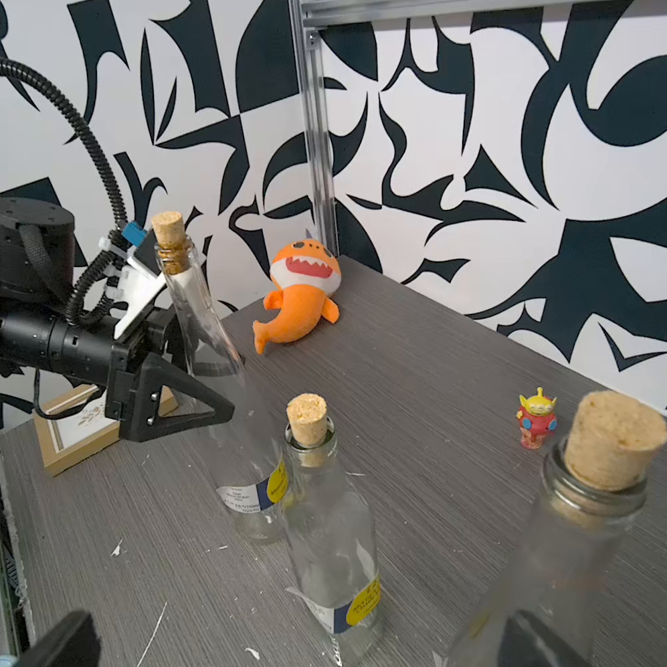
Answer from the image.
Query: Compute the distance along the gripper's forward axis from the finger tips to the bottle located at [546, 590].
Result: 5.4 centimeters ahead.
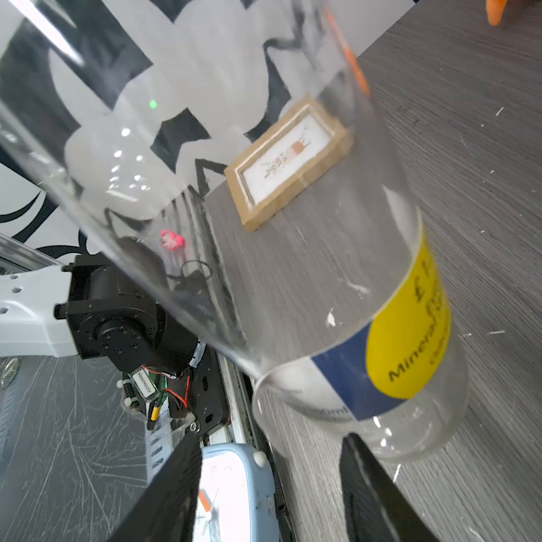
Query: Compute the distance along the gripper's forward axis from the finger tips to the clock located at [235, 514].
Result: 6.4 centimeters ahead.
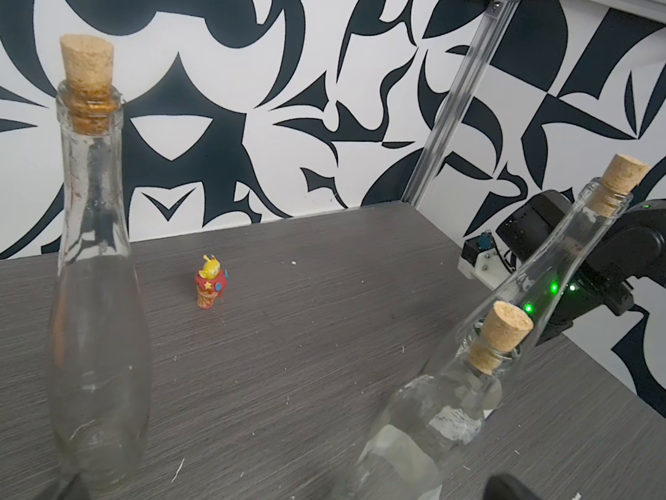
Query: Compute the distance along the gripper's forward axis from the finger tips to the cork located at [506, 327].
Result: 12.4 centimeters ahead.
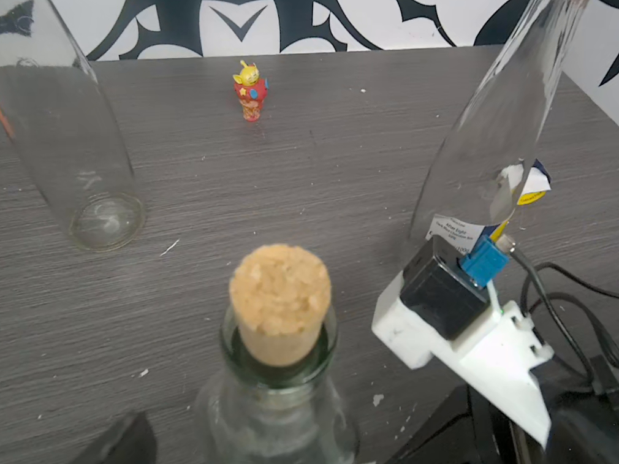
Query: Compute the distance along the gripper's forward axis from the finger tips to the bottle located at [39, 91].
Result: 22.5 centimeters ahead.
